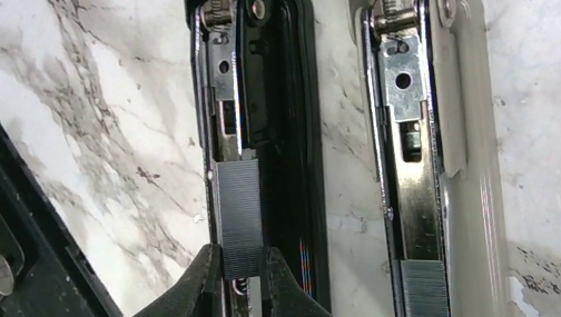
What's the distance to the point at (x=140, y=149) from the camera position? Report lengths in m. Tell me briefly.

The camera sees the point at (x=140, y=149) at a depth of 0.219 m.

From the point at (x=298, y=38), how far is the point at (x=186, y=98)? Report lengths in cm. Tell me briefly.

The real-world distance between the point at (x=298, y=38) and the point at (x=186, y=98) is approximately 6.1 cm.

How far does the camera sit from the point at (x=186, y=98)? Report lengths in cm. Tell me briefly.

Relative to the camera, the point at (x=186, y=98) sits at a depth of 19.9 cm.

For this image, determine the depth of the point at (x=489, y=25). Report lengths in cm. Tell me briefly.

The point at (x=489, y=25) lies at roughly 13.7 cm from the camera.

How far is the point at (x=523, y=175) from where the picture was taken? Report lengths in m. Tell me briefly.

Along the camera's viewing axis, the point at (x=523, y=175) is 0.139 m out.

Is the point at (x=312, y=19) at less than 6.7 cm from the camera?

no

